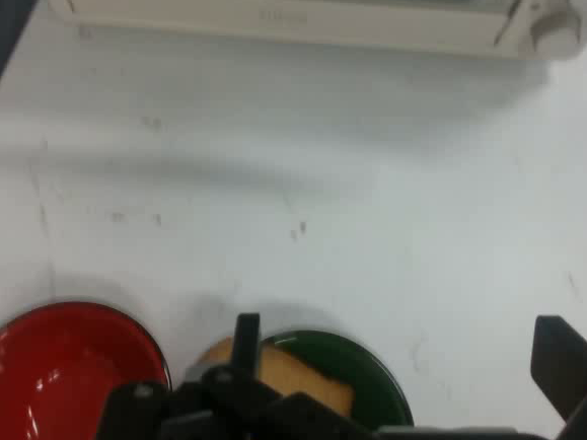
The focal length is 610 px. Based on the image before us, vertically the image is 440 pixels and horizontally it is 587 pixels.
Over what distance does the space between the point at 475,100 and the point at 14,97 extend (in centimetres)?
43.9

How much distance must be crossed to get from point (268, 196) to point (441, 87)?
20.3 cm

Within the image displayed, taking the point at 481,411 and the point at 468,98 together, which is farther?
the point at 468,98

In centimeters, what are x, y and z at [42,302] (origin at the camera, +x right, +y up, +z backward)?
(-21.2, -7.0, -52.0)

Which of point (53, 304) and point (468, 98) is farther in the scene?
point (468, 98)

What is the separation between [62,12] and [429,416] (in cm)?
48.2

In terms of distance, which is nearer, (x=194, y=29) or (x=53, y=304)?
(x=53, y=304)

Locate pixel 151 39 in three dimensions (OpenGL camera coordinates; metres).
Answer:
(-0.140, 0.179, -0.608)

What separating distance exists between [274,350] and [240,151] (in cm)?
19.0

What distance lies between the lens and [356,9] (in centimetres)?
54.5

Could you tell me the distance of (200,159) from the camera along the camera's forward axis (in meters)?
0.57

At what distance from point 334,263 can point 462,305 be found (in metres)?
0.12

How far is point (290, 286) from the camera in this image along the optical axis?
0.53 meters

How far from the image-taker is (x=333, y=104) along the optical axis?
0.59m

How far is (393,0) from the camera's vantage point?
1.740ft

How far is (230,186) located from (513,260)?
10.27 inches

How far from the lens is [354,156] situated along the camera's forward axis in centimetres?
57.3

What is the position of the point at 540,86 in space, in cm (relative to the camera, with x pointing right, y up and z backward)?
(24.1, 13.0, -60.5)

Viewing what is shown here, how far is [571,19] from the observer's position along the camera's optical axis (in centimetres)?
52.3

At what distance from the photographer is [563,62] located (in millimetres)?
615

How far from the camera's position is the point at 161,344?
51.1 cm
